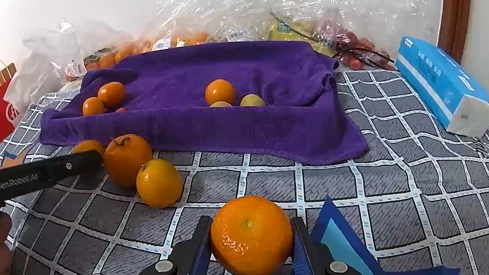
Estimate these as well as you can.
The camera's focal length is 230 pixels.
Q: Width of the round mandarin @ [251, 236] please. No need to be exact.
A: 4 cm
Q: Is it the round mandarin @ [251, 236] or the blue tissue pack @ [442, 88] that's closer to the camera?
A: the round mandarin
Q: In the actual world, the blue tissue pack @ [442, 88] is how far from the round mandarin @ [251, 236]? No need to be exact.
A: 26 cm
